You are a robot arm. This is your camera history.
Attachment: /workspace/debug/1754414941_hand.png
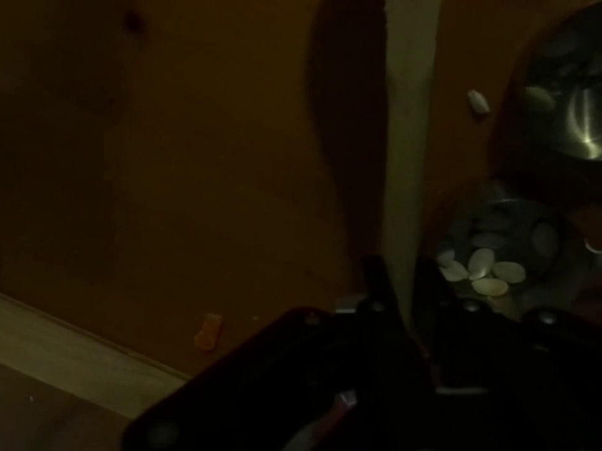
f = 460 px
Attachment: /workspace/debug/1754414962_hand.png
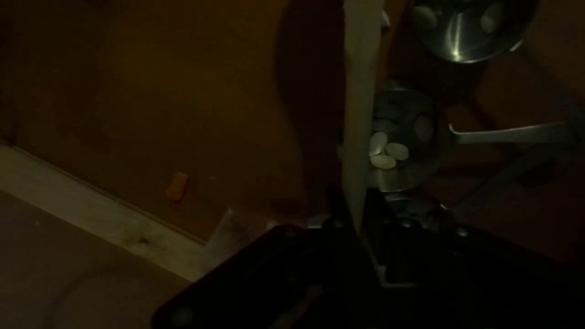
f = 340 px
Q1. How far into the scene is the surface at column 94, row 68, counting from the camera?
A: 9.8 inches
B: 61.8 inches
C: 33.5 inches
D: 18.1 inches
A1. A

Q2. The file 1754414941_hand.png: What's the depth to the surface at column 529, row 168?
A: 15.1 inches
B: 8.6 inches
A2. B

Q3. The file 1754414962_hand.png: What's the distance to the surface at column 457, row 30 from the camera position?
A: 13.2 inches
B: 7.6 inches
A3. B

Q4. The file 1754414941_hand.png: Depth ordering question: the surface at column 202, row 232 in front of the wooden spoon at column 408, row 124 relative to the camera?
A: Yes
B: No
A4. B

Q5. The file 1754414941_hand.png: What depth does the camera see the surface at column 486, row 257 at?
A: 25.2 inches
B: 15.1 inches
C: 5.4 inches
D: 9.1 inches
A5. D

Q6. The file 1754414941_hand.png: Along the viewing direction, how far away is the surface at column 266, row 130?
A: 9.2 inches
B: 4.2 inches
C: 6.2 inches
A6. A

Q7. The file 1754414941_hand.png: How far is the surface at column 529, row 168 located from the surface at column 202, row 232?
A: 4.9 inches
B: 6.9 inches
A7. B

